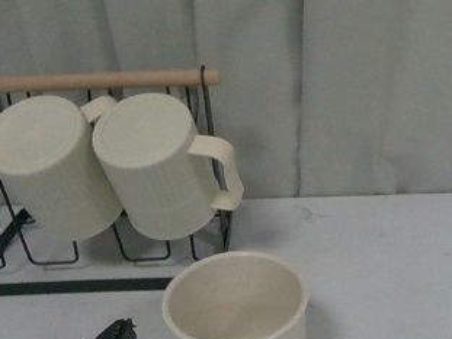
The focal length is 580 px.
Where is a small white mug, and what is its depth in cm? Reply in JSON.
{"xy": [37, 143], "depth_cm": 41.3}
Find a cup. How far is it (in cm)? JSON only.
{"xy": [234, 306], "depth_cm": 43.2}
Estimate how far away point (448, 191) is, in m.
0.640
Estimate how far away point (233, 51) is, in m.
0.519
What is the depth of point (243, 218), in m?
0.607
